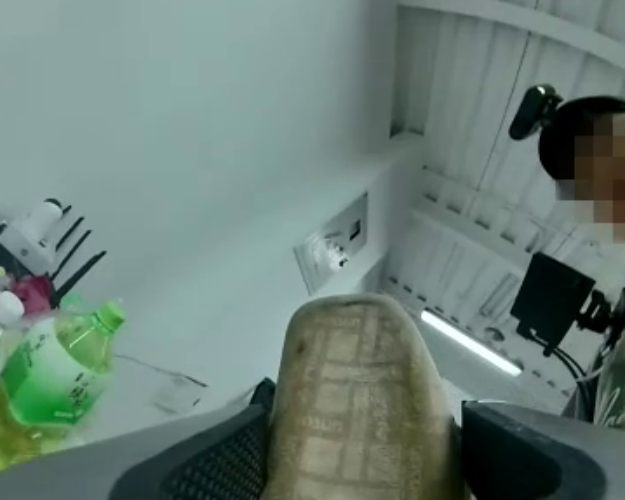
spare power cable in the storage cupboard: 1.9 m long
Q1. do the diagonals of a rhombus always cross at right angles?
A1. Yes, a rhombus's diagonals are always perpendicular to each other.

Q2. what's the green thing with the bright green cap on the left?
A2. a plastic drink bottle

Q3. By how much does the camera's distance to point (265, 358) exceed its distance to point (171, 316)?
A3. 56 centimeters

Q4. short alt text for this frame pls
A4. Gripper view of a shoe sole in a white-walled room

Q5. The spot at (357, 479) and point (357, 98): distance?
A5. 168 centimeters

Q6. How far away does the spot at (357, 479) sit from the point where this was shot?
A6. 6 centimeters

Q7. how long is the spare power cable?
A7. 1.9 m

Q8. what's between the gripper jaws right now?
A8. a worn beige shoe, sole showing

